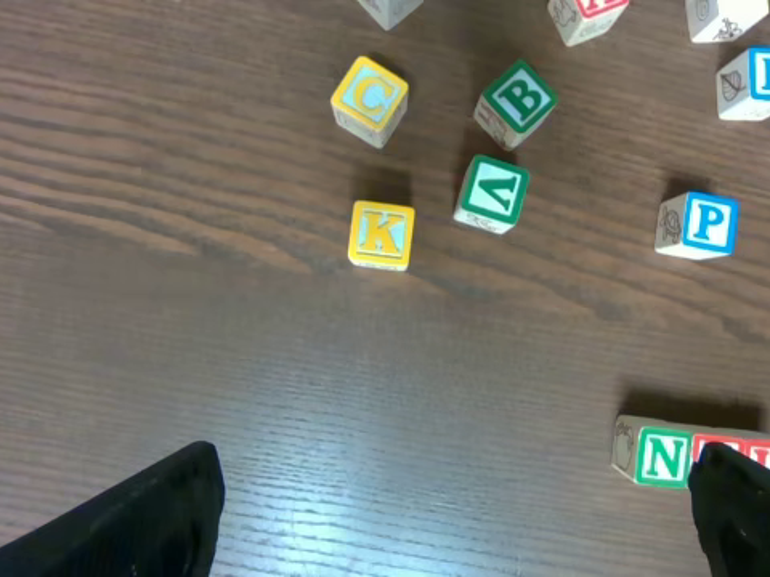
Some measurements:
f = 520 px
Exceeds 1.4 cm in width: the yellow-topped cube near [382, 221]? Answer: Yes
gripper aperture needed for the block near [518, 98]? Answer: 3.8 cm
What's the straight distance from the wooden cube near [761, 77] over to the block near [518, 98]? Answer: 13.9 cm
How far does the camera sit from the yellow-topped cube near [382, 221]? Answer: 25.8 cm
